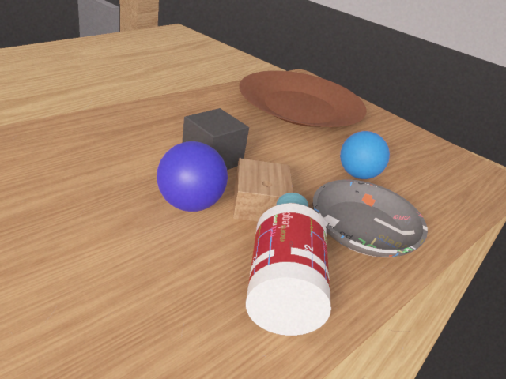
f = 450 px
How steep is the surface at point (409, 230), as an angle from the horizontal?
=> 43 deg
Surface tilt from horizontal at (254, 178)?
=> 0 deg
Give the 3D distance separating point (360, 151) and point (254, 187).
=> 0.145 m
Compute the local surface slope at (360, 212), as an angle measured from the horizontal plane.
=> 0 deg
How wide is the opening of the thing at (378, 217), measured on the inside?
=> 0.107 m
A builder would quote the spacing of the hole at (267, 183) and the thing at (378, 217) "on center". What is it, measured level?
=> 0.106 m
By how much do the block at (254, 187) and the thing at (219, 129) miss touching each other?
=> 0.023 m
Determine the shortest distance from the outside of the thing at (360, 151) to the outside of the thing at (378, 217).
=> 0.021 m
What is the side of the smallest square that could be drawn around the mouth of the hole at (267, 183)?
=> 0.010 m
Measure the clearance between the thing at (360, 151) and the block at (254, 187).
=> 0.080 m
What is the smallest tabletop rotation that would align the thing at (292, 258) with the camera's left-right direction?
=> 84 deg
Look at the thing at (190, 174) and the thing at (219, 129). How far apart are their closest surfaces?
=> 0.020 m
